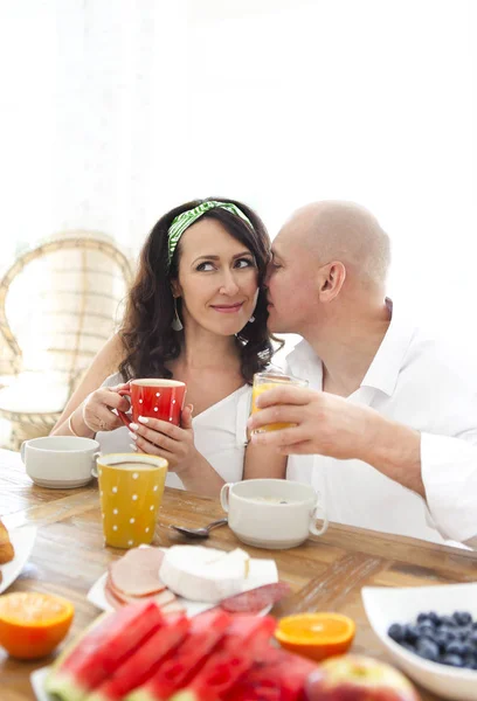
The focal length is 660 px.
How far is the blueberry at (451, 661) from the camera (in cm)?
65.0
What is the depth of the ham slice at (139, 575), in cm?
83.1
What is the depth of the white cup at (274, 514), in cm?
103.3
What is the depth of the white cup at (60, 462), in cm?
131.3
